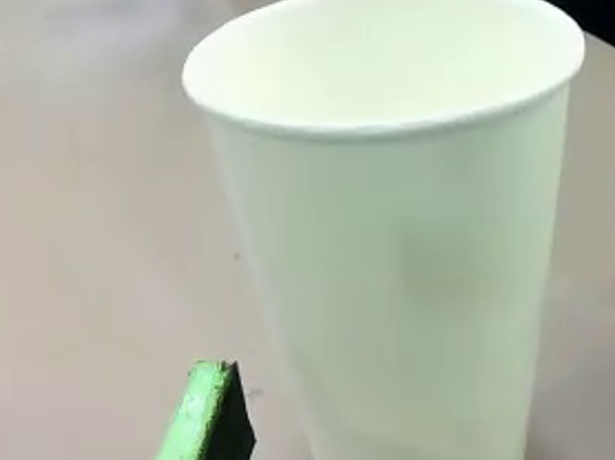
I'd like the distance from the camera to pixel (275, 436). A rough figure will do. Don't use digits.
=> thirty centimetres
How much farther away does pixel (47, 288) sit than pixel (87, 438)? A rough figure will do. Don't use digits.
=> nine centimetres
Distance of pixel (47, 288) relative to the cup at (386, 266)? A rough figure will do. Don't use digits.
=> twenty-nine centimetres
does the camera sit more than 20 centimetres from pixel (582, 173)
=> yes
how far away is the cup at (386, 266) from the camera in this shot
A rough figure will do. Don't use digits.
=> sixteen centimetres
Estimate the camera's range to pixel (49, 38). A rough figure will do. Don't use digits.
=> seventy-seven centimetres
